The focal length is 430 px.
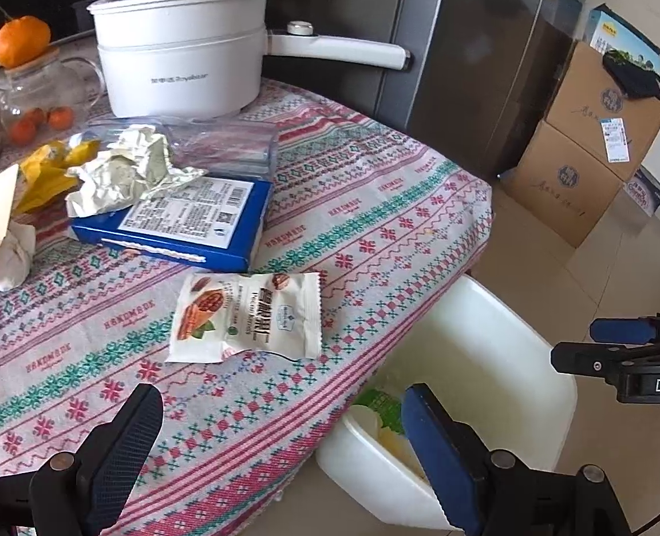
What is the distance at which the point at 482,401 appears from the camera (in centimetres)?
43.1

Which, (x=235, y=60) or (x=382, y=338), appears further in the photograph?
(x=235, y=60)

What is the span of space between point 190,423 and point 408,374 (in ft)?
1.247

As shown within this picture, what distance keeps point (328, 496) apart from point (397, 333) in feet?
1.073

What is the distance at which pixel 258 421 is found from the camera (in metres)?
0.197

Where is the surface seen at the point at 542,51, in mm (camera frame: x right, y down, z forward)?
(595, -593, 705)

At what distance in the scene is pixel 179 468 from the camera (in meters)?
0.166

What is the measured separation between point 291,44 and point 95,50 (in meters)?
0.280

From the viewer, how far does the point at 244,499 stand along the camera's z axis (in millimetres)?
172

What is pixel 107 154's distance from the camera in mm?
245

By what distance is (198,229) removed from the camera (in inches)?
10.05

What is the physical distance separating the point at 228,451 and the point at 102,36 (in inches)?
17.49

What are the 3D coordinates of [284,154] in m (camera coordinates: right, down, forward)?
(-0.048, -0.128, 0.382)

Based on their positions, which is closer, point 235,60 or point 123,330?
point 123,330

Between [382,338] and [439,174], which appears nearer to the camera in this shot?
[382,338]

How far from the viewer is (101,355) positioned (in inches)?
7.82

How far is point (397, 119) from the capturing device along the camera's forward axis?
21.88 inches

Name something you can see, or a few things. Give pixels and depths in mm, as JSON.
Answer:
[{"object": "white bin", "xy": [494, 366], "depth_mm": 401}, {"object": "bench", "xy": [237, 423], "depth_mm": 193}]
